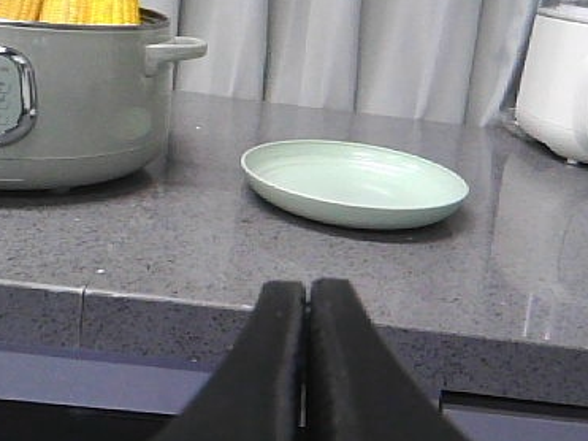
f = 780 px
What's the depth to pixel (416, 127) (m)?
Roughly 1.036 metres
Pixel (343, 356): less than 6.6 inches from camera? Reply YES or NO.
YES
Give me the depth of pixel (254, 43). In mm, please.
Roughly 1052 millimetres
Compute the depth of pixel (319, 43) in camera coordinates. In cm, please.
Roughly 106.0 centimetres
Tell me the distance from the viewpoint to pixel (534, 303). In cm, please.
Roughly 53.5 centimetres
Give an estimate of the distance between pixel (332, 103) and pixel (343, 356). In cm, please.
Roughly 100.5 centimetres
